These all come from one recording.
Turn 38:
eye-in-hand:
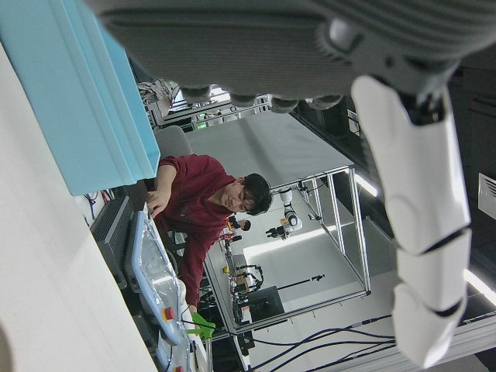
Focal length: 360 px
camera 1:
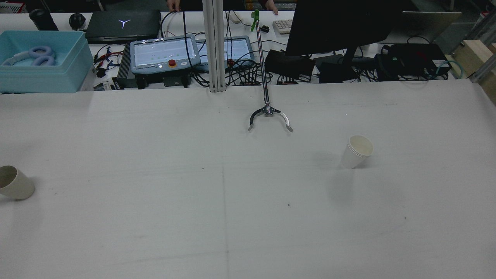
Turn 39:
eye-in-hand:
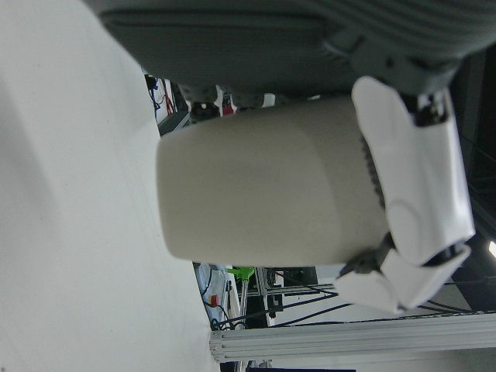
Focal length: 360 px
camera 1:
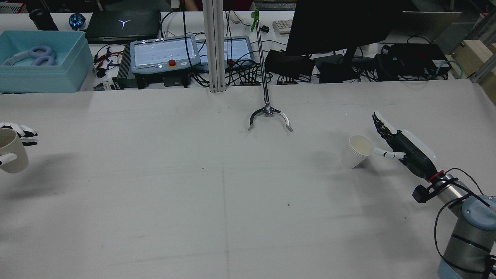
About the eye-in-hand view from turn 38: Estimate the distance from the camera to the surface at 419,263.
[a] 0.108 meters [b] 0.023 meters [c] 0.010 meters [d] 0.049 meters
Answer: [a]
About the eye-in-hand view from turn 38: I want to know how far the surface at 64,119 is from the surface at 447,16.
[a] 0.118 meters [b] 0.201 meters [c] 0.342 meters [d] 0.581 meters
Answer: [d]
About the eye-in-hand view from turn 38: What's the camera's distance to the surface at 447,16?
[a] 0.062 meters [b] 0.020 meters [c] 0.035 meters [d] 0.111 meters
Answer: [a]
